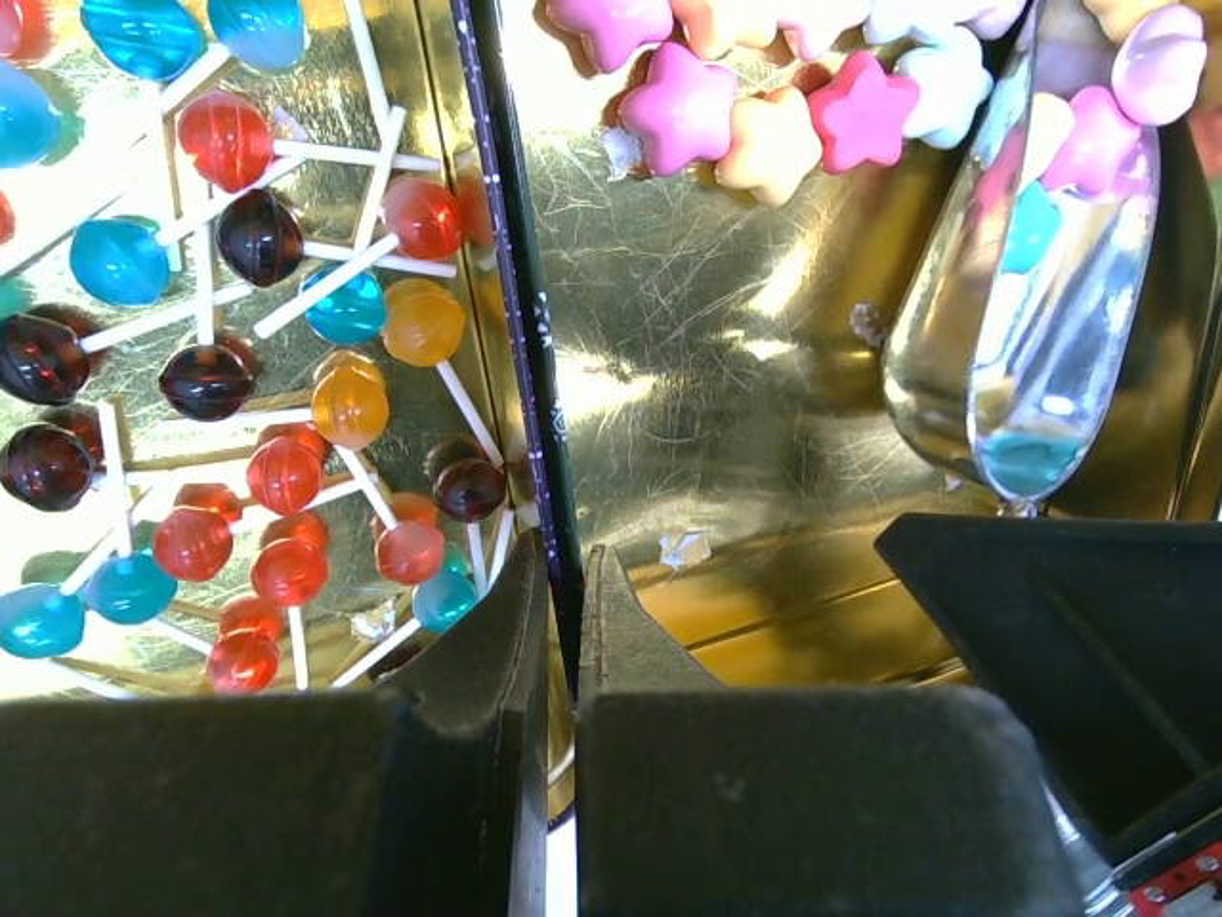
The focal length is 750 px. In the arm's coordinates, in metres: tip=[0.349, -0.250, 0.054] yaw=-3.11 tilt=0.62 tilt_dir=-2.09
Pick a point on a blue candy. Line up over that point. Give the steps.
Blue candy: pixel (149, 39)
Spot straight below the gripper: (540, 500)
Offset right in the picture ≈ -0.062 m
Offset up in the picture ≈ 0.093 m
Picture right, in the arm's axes = (cos(yaw), sin(yaw)) = (cos(-3.11), sin(-3.11)) = (-1.000, -0.032)
Picture up, in the arm's axes = (-sin(yaw), cos(yaw)) = (0.032, -1.000)
Move = offset right × picture right + offset up × picture up = -0.062 × (-1.000, -0.032) + 0.093 × (0.032, -1.000) = (0.065, -0.091) m
New position = tip + move = (0.349, -0.250) + (0.065, -0.091) = (0.414, -0.341) m
Distance to move = √(0.065² + (-0.091)²) = 0.112 m
Lined up to begin with (within 0.02 m)? 0.112 ≥ 0.02, so no
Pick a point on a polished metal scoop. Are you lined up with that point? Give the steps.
Polished metal scoop: pixel (1003, 362)
Spot straight below the gripper: (540, 500)
Offset right in the picture ≈ 0.094 m
Offset up in the picture ≈ 0.034 m
Picture right, in the arm's axes = (cos(yaw), sin(yaw)) = (cos(-3.11), sin(-3.11)) = (-1.000, -0.032)
Picture up, in the arm's axes = (-sin(yaw), cos(yaw)) = (0.032, -1.000)
Move = offset right × picture right + offset up × picture up = 0.094 × (-1.000, -0.032) + 0.034 × (0.032, -1.000) = (-0.093, -0.037) m
New position = tip + move = (0.349, -0.250) + (-0.093, -0.037) = (0.256, -0.287) m
Distance to move = √((-0.093)² + (-0.037)²) = 0.100 m
Lined up (within 0.02 m)? 0.100 ≥ 0.02, so no
